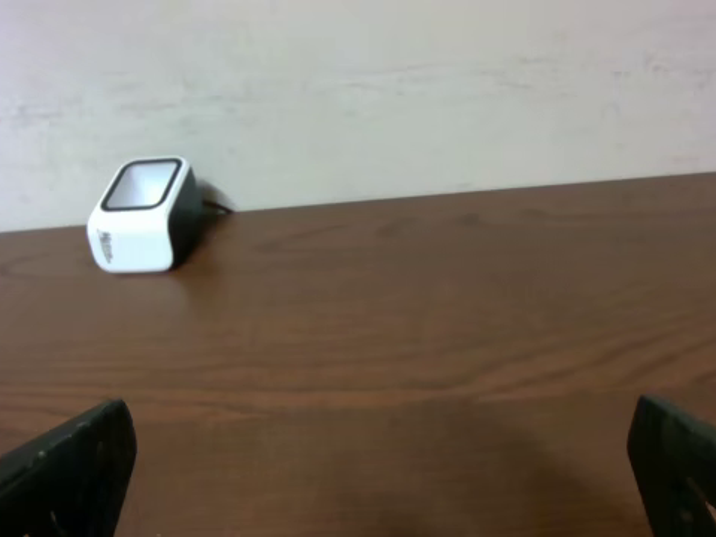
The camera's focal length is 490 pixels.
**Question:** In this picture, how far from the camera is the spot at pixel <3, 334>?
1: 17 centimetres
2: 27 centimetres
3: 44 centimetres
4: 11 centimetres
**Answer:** 3

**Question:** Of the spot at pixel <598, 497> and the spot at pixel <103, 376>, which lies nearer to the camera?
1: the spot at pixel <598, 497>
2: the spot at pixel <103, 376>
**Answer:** 1

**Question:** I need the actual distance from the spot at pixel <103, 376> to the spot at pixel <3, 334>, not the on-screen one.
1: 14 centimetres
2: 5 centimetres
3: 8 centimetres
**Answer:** 1

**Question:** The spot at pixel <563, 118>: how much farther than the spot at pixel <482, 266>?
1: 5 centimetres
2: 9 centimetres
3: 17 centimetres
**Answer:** 2

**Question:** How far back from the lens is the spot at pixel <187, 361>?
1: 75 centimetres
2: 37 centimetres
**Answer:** 2

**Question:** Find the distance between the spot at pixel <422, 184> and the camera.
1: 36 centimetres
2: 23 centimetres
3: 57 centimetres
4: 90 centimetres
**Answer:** 3

